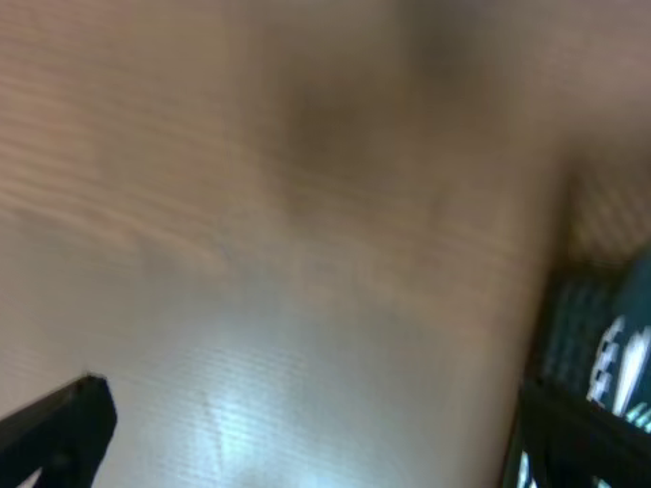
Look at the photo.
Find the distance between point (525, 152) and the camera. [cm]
Roughly 25.5 centimeters.
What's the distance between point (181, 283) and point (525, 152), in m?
Roughly 0.211 meters in a straight line.
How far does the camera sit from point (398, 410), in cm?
I'd estimate 25.1 centimeters.
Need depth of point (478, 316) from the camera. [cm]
Approximately 25.3 centimeters.
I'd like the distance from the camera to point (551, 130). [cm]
The camera is 25.5 centimeters from point (551, 130).
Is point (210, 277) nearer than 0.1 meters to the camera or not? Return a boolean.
False
